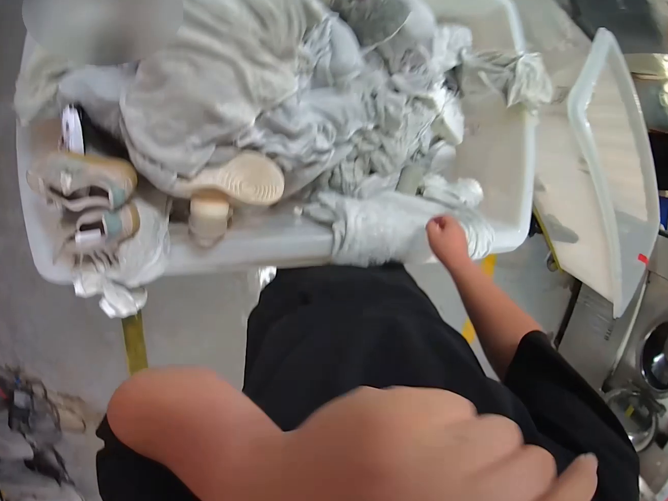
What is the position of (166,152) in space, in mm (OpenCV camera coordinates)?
(-271, -169, 450)

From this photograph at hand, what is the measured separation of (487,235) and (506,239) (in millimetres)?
71

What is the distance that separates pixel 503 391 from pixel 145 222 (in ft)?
1.944

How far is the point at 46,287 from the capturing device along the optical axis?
105.8 centimetres

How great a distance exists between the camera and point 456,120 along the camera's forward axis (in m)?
0.932

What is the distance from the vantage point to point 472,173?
926mm

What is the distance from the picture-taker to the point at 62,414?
1341 mm

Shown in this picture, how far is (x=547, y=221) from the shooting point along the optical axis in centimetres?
146.0

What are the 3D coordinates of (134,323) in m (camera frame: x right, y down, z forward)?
(-0.985, 0.354, 1.308)

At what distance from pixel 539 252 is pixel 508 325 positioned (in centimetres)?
172.3

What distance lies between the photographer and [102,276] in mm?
500

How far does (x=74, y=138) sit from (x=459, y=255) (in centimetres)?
72.4

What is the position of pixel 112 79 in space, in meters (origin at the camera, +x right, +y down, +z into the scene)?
(-0.359, -0.304, 0.376)

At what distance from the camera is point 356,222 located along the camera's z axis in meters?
0.680

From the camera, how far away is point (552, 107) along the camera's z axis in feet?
2.925

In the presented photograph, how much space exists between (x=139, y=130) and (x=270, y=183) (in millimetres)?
277

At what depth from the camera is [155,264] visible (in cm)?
53.2

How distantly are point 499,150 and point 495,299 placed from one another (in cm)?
58.4
